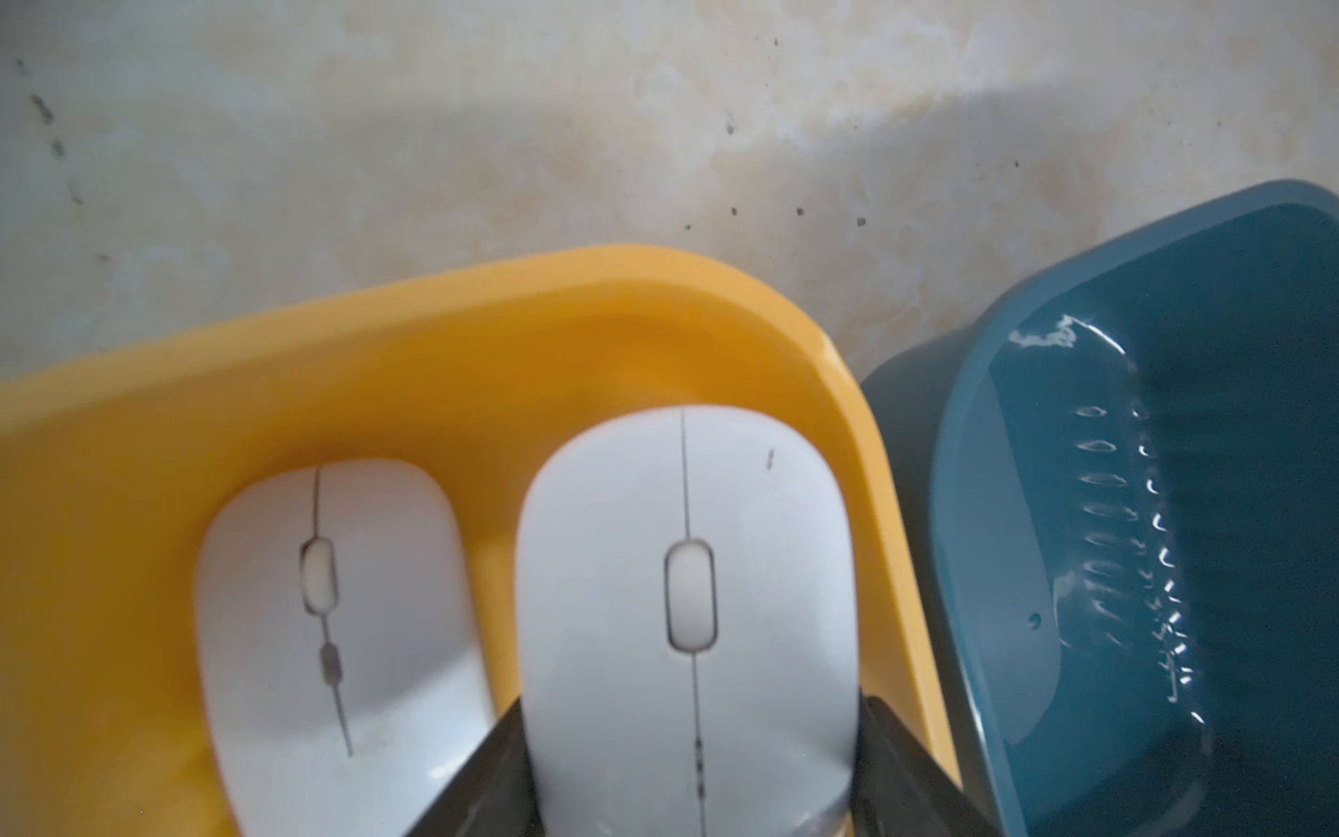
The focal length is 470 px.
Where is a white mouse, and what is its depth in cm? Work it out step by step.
Location: (685, 573)
Edges: (518, 631), (855, 616)
Size in pixels = sqrt((855 - 518)^2 + (631 - 616)^2) = 337 px
Actual size ≈ 5.0 cm
Distance = focal length * actual size / size in pixels = 470 * 5.0 / 337 = 7.0 cm
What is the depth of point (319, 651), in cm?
9.7
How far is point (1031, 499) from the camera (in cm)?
17.5
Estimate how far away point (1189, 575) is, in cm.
17.6
